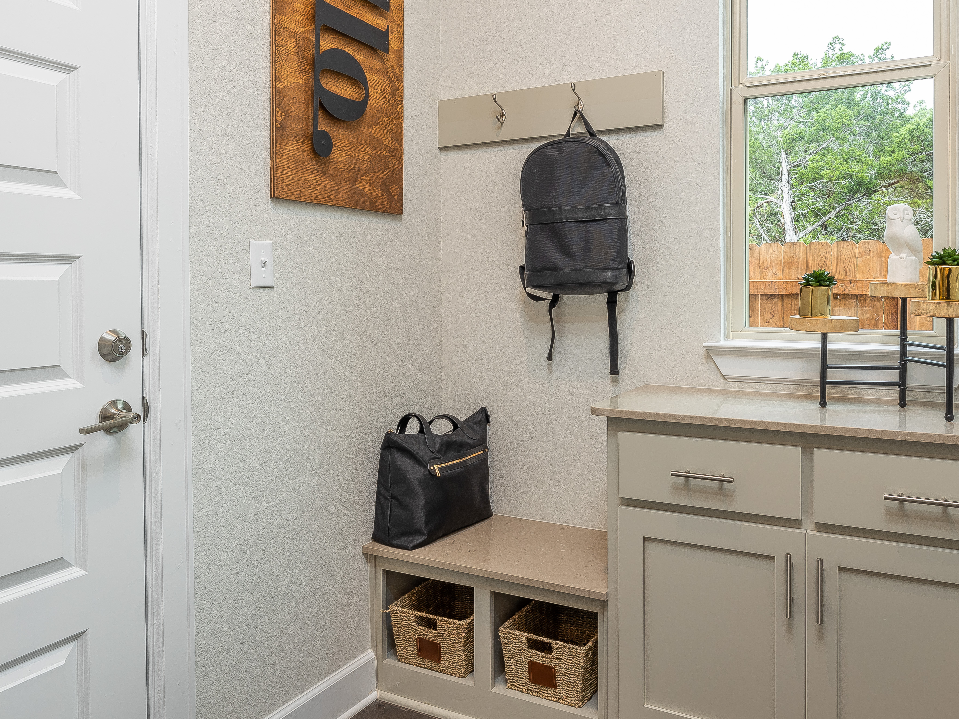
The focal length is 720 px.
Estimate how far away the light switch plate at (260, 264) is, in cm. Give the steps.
Opposite edges: (260, 240), (262, 286)
True size: about 11.2 cm
Apparent size = sqrt((262 - 260)^2 + (286 - 240)^2) = 46 px
Depth = focal length * true size / apparent size = 720 * 11.2 / 46 = 175.3 cm
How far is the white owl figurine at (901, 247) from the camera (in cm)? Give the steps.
Opposite edges: (900, 203), (906, 282)
True size: about 19.5 cm
Apparent size = sqrt((906 - 900)^2 + (282 - 203)^2) = 79 px
Depth = focal length * true size / apparent size = 720 * 19.5 / 79 = 177.7 cm
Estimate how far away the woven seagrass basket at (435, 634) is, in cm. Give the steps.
Opposite edges: (431, 579), (431, 670)
True size: about 25.4 cm
Apparent size = 670 - 579 = 91 px
Depth = focal length * true size / apparent size = 720 * 25.4 / 91 = 201.0 cm
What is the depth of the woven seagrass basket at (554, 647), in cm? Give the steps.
Opposite edges: (548, 602), (548, 699)
True size: about 25.4 cm
Apparent size = 699 - 602 = 97 px
Depth = focal length * true size / apparent size = 720 * 25.4 / 97 = 188.5 cm
